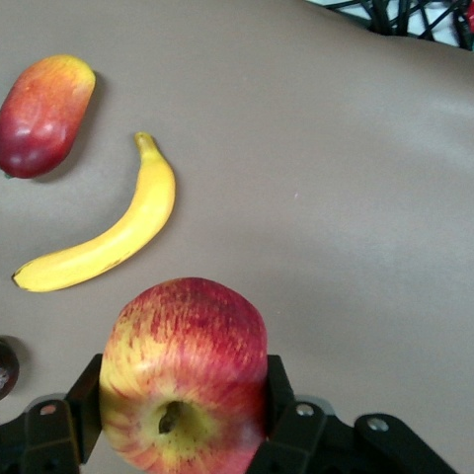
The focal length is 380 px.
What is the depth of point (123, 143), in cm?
38.1
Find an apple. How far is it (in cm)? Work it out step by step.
Location: (184, 369)
Opposite edges: (100, 375), (266, 375)
Size in the image = 266 - 100 = 166 px
Real size ≈ 5.8 cm
Depth = focal length * real size / size in the image = 380 * 5.8 / 166 = 13.3 cm
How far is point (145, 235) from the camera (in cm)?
35.6
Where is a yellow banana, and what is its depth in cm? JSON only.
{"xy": [67, 267], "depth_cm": 35.0}
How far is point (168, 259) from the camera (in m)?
0.393
